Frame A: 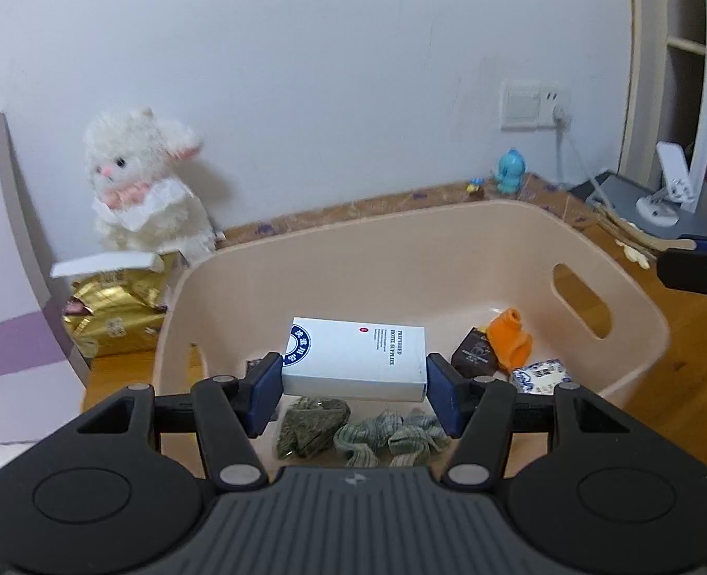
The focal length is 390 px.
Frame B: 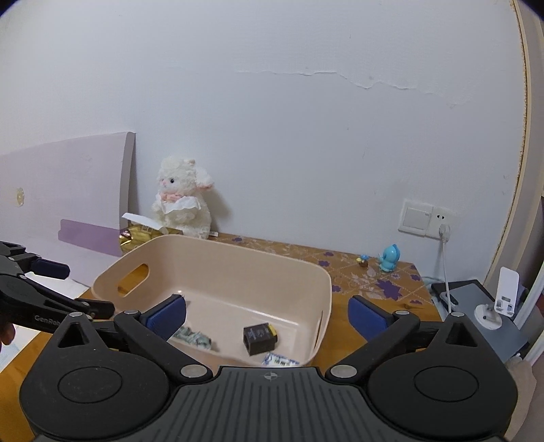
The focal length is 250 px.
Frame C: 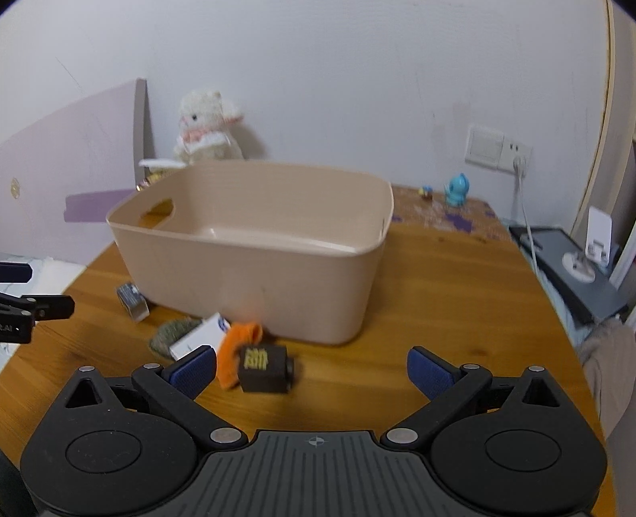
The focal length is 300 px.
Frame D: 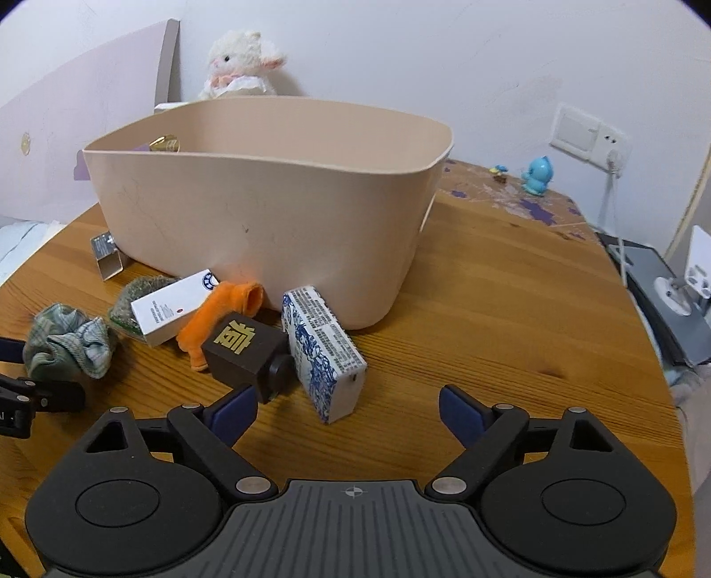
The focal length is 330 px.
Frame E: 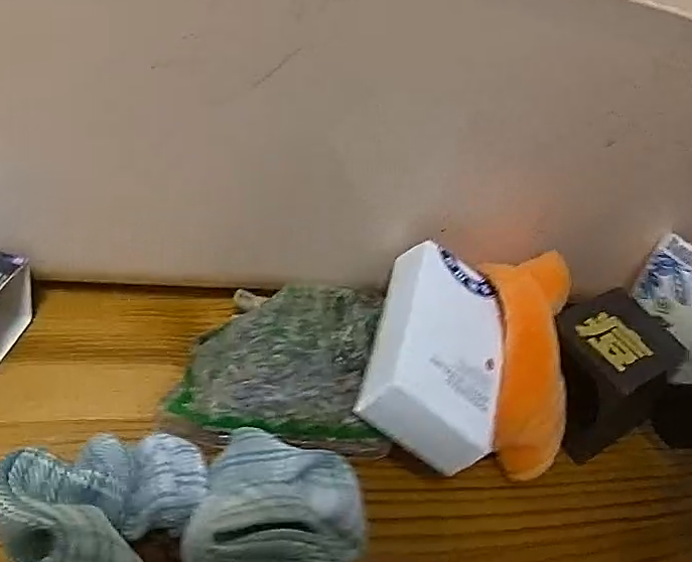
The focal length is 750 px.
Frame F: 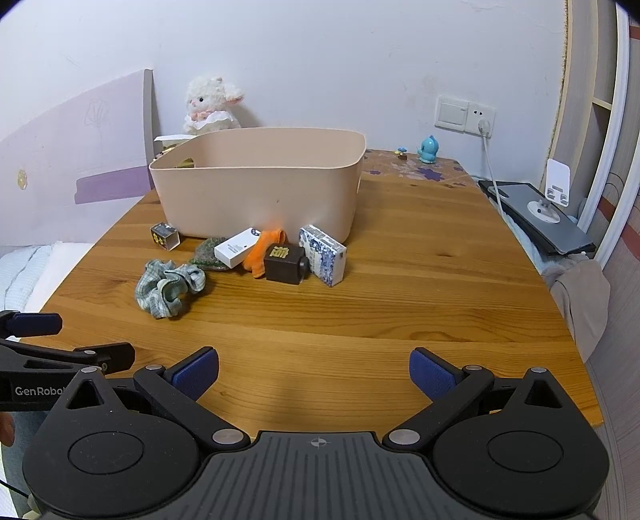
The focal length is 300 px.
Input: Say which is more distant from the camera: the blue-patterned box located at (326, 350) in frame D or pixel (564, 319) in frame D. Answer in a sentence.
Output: Pixel (564, 319) in frame D sits farther back.
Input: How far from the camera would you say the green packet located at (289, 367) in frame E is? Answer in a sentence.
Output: The camera is 7 inches from the green packet located at (289, 367) in frame E.
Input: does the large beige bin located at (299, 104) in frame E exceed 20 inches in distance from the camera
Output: No
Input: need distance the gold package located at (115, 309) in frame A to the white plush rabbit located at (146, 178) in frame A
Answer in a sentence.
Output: I get 6 inches.
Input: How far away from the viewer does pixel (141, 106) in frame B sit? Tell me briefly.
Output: 23 inches.
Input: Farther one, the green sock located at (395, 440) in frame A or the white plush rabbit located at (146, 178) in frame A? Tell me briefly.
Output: Looks like the white plush rabbit.
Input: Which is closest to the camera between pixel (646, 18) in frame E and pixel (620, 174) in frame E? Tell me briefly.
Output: Pixel (646, 18) in frame E, I think.
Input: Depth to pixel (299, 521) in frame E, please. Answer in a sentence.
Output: That's 5 inches.
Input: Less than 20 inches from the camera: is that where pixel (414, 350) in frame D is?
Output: Yes
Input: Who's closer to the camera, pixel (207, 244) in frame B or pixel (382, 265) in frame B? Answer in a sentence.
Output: Pixel (207, 244) in frame B is nearer the lens.
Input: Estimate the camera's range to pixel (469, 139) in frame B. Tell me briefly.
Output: Roughly 19 inches from the viewpoint.
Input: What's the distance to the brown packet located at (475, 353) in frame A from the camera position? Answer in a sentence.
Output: It's 11 inches away.
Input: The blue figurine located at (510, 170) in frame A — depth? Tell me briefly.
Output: 22 inches, roughly.
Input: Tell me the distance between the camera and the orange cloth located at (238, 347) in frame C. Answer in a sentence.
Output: It's about 9 inches away.
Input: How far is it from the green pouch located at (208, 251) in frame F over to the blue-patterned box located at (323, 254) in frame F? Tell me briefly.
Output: approx 5 inches
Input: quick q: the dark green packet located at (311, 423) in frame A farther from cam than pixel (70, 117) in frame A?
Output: No
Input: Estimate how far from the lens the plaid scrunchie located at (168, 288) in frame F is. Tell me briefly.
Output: Depth: 11 inches.
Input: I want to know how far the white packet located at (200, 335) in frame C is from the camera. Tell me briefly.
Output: Estimated at 9 inches.
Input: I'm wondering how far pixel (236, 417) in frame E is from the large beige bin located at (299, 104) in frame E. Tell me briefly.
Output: ~3 inches
